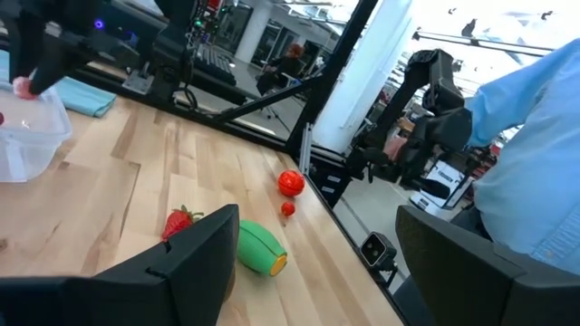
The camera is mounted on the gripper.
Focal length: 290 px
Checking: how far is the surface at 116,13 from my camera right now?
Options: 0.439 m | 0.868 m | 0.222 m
0.868 m
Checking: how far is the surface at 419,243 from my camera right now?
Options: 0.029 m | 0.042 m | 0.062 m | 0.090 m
0.090 m
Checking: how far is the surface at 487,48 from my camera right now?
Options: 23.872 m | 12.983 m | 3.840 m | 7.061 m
3.840 m
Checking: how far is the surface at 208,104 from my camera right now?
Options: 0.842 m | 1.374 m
0.842 m
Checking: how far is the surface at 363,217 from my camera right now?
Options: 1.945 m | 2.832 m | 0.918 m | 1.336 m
2.832 m
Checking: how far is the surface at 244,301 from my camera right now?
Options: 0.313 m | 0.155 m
0.313 m
